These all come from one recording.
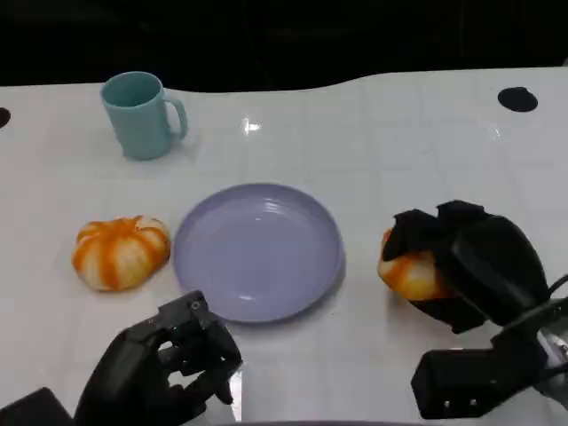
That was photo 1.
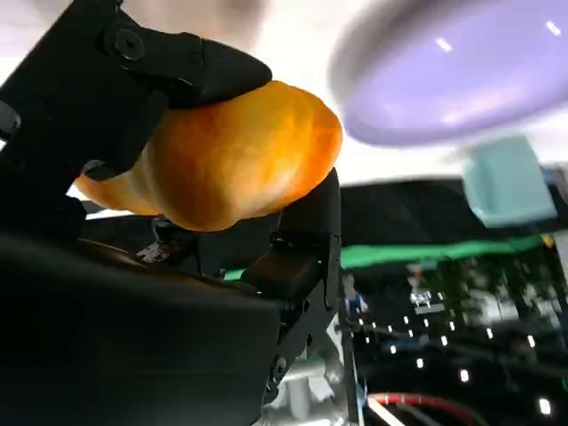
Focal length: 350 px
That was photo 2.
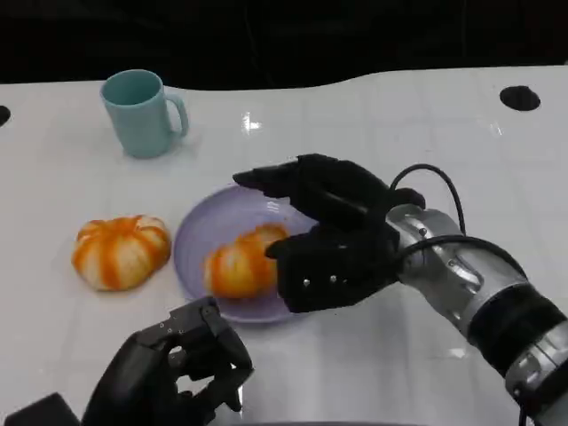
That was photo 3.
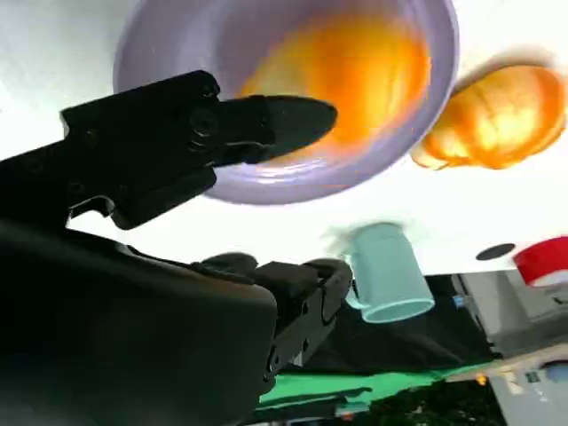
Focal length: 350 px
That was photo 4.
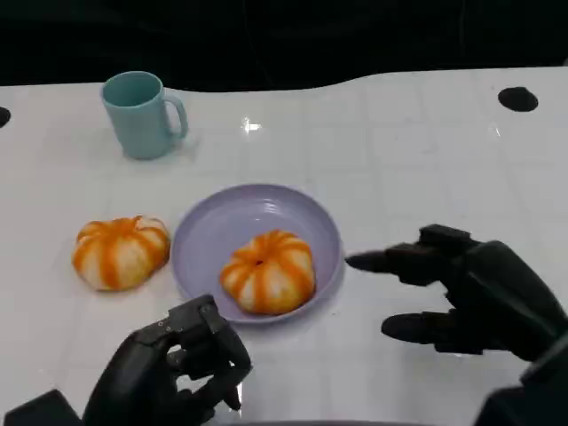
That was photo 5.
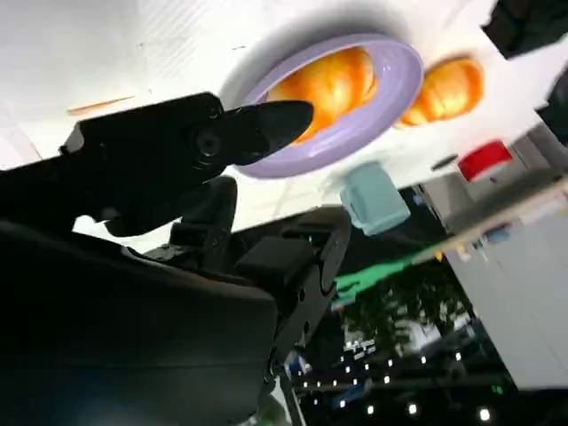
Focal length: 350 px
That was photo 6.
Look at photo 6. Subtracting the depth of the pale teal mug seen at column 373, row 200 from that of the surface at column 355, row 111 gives -0.5ft.
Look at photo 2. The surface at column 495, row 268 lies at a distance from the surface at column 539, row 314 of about 2.1ft.
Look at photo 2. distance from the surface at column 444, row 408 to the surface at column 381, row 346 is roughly 3.0ft
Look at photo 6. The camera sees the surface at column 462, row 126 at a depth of 1.8ft.
